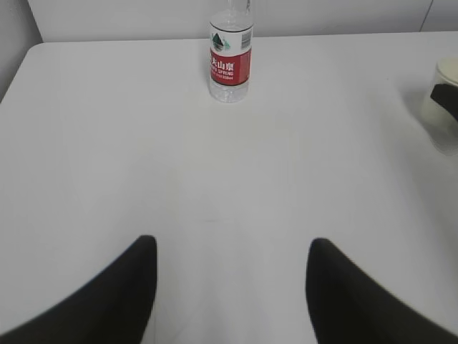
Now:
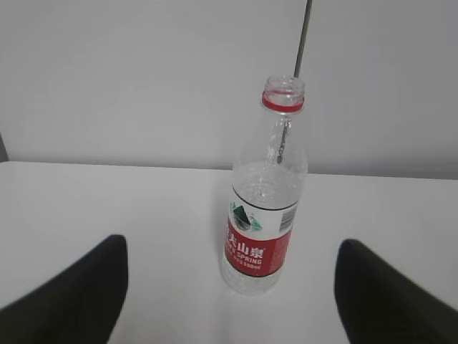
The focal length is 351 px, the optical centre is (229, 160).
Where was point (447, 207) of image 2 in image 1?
[372, 48]
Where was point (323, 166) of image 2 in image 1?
[284, 30]
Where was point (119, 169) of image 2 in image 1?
[128, 42]
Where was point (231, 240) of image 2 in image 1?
[213, 62]
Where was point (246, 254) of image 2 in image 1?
[223, 69]
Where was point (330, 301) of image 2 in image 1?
[280, 102]
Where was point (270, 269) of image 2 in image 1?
[240, 79]
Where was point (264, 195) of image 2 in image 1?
[229, 22]
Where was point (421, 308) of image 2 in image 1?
on the gripper
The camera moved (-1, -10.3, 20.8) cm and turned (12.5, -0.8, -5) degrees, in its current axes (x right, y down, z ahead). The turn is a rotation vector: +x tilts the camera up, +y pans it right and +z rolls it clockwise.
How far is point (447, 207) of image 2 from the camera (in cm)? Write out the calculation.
Match in image 1: (372, 48)
Lens distortion: small
With the camera's turn undone = (372, 48) rotated by (-12.5, 0.8, 5) degrees = (378, 140)
Disparity in x = 378 − 447 = -69 px
Pixels from centre = 378 − 229 = 149 px
Depth = (focal length × move right − pixels from centre × move ahead) ÷ disparity = (351 × (-1) − 149 × 20.8) ÷ (-69) = (-351 − 3099.2) ÷ (-69) = -3450.2 ÷ (-69) = 50.0 cm
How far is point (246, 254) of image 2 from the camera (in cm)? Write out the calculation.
Match in image 1: (223, 69)
Lens distortion: small
With the camera's turn undone = (223, 69) rotated by (-12.5, 0.8, 5) degrees = (232, 147)
Disparity in y = 147 − 254 = -107 px
Pixels from centre = 147 − 160 = -13 px
Depth = (focal length × move down − pixels from centre × move ahead) ÷ disparity = (351 × (-10.3) − (-13) × 20.8) ÷ (-107) = (-3615.3 − (-270.4)) ÷ (-107) = -3344.9 ÷ (-107) = 31.3 cm
